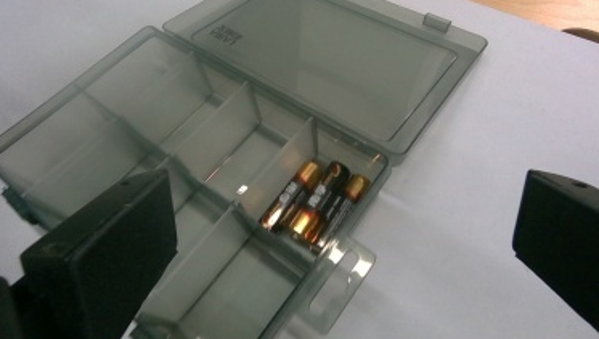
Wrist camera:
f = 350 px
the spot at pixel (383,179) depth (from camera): 174 mm
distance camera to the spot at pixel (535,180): 82 mm
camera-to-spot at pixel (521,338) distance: 167 mm
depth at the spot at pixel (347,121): 234 mm
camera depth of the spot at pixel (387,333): 175 mm
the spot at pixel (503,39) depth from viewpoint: 257 mm
